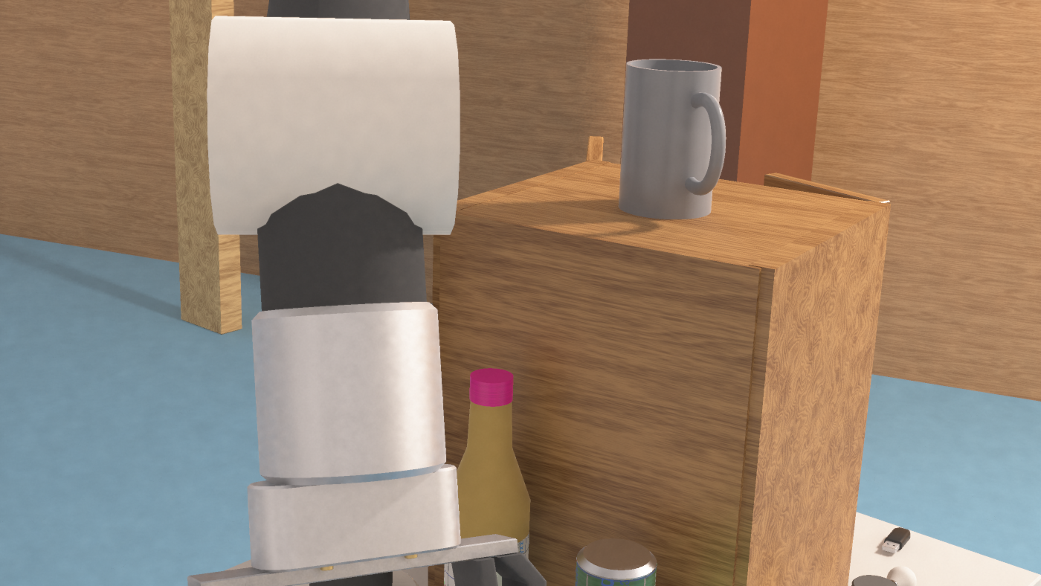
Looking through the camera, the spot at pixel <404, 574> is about 1083 millimetres away.
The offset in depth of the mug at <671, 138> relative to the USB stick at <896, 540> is -249 millimetres.
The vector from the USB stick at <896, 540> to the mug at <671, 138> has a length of 470 millimetres.
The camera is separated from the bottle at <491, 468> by 953 millimetres.
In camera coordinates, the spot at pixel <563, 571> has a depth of 1010 millimetres.
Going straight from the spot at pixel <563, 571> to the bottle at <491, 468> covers 113 millimetres.
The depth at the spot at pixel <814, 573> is 1069 millimetres.
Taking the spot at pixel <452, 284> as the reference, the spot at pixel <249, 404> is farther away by 2509 millimetres.
